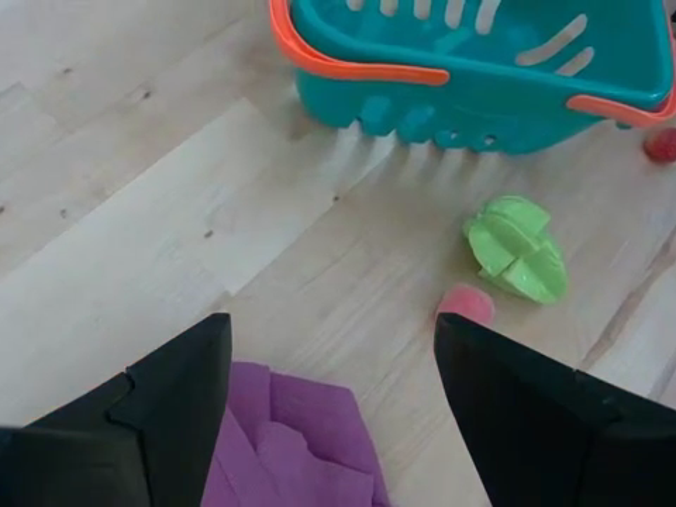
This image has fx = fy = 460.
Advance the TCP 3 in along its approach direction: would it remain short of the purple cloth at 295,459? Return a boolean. False
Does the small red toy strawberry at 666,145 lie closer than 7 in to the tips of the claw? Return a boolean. False
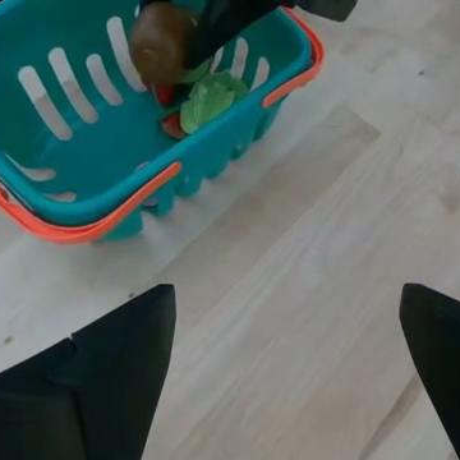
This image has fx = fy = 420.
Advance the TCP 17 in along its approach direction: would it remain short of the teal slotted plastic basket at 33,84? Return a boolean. False
